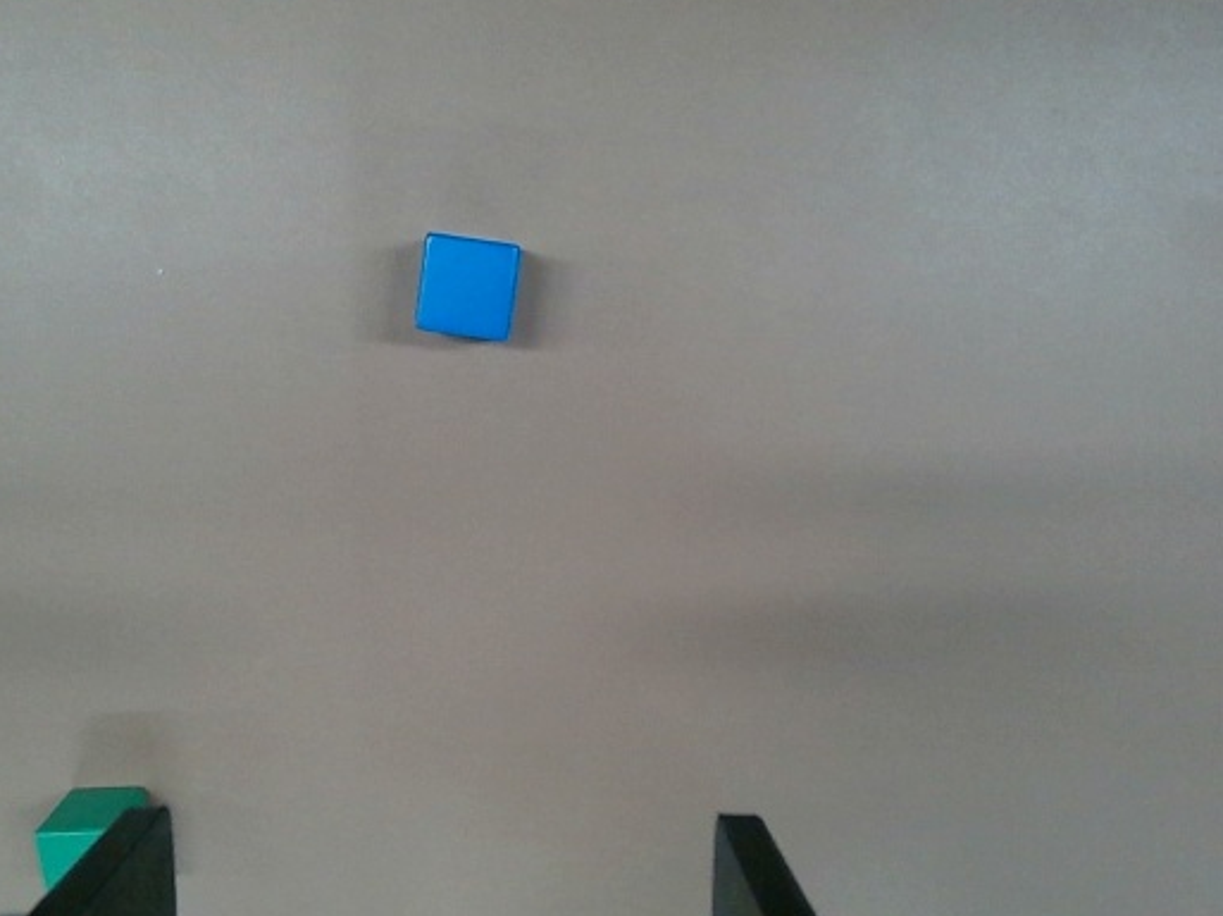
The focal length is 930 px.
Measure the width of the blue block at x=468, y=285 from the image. 4.8 cm
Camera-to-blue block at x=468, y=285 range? 47.8 cm
